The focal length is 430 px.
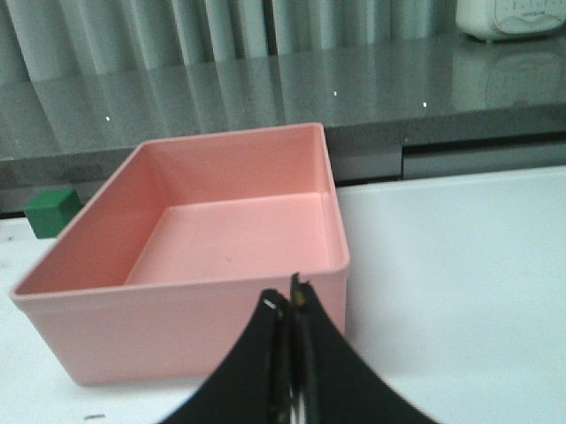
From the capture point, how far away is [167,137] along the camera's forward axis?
609 mm

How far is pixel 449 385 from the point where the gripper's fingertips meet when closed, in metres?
0.255

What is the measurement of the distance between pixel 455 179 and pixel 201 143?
345mm

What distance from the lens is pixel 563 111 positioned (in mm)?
550

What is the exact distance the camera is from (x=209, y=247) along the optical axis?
0.509 metres

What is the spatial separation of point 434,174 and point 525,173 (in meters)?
0.114

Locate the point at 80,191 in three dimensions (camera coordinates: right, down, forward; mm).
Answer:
(-286, -15, 628)

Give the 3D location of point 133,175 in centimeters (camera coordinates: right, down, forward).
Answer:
(-17.6, -3.2, 52.6)

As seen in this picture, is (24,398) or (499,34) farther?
(499,34)

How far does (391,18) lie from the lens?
112.1 cm

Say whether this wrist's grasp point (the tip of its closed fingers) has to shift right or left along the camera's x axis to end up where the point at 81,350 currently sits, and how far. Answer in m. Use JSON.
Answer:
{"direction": "left", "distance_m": 0.151}

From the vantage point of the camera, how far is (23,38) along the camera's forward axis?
3.778 ft

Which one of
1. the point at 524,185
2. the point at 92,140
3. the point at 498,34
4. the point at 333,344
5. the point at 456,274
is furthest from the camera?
the point at 498,34

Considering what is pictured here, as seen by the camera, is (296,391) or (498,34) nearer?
(296,391)

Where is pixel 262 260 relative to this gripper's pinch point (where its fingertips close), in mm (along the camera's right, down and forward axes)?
(-23, 32, 360)

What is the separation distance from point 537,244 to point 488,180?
0.150 m

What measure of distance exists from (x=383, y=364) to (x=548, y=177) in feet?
1.272

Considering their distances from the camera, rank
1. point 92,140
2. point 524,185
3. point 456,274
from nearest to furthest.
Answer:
1. point 456,274
2. point 524,185
3. point 92,140

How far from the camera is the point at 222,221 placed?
0.561 meters

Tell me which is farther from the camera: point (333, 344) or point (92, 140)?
point (92, 140)

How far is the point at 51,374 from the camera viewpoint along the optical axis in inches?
14.63

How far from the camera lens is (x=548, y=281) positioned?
1.309 ft

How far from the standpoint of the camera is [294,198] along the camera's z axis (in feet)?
1.950

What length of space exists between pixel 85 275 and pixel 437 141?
44.8cm

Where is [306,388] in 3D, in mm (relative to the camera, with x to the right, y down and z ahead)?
(4, 31, 73)

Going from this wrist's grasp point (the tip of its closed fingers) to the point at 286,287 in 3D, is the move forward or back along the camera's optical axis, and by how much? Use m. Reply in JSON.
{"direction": "forward", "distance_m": 0.175}

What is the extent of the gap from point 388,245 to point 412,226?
46 millimetres
